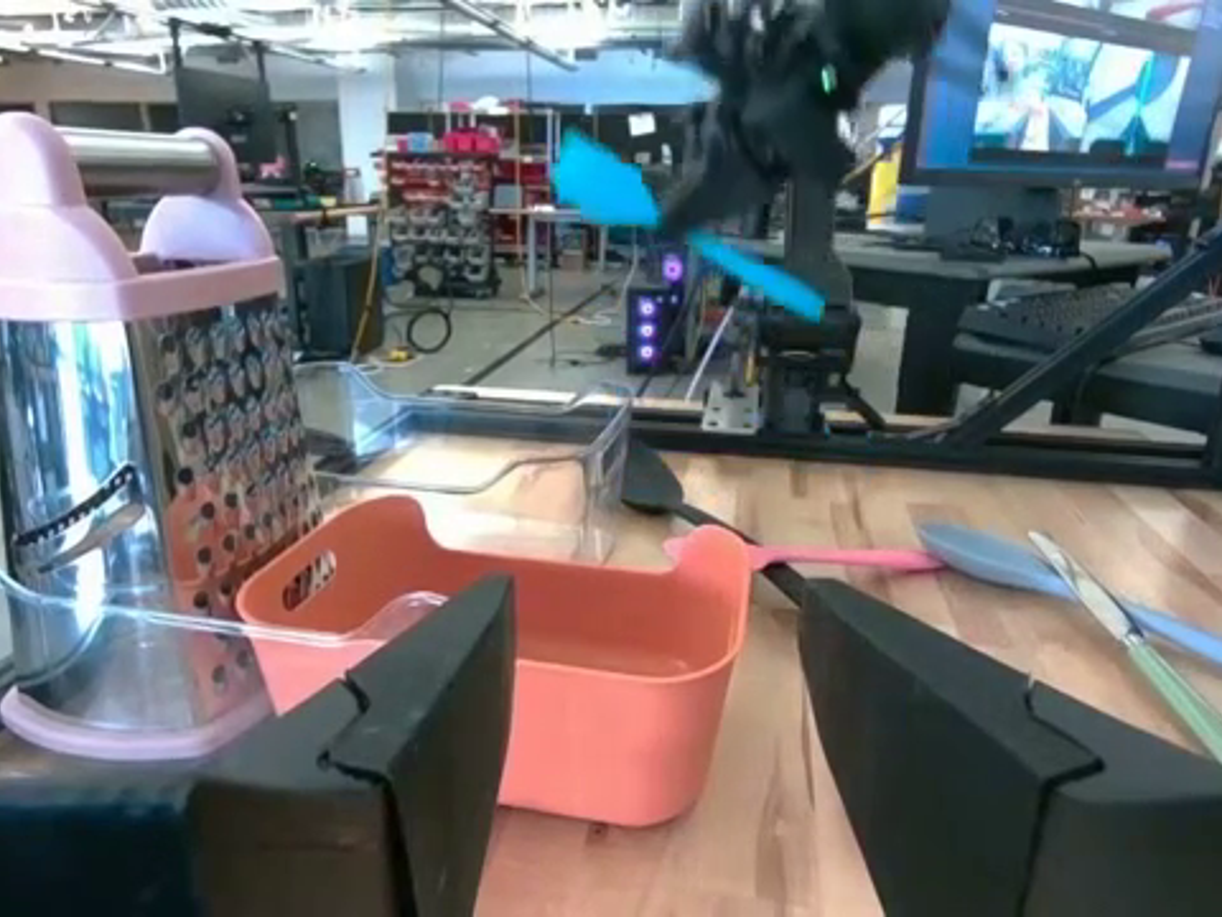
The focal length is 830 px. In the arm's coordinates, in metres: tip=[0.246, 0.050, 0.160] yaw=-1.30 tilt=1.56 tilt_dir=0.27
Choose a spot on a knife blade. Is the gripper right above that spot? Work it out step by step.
Knife blade: at (1205, 722)
Going straight down, the gripper lands: below the picture
Error right in the picture ≈ 0.244 m
Error up in the picture ≈ 0.182 m
Picture right, in the arm's axes = (cos(yaw), sin(yaw)) = (cos(-1.30), sin(-1.30)) = (0.267, -0.964)
Picture up, in the arm's axes = (-sin(yaw), cos(yaw)) = (0.964, 0.267)
Move = error right × picture right + error up × picture up = 0.244 × (0.267, -0.964) + 0.182 × (0.964, 0.267) = (0.241, -0.187) m
Target = tip + move = (0.246, 0.050) + (0.241, -0.187) = (0.487, -0.137) m
Distance to move = √(0.241² + (-0.187)²) = 0.305 m
Lined up (within 0.02 m)? 0.305 ≥ 0.02, so no
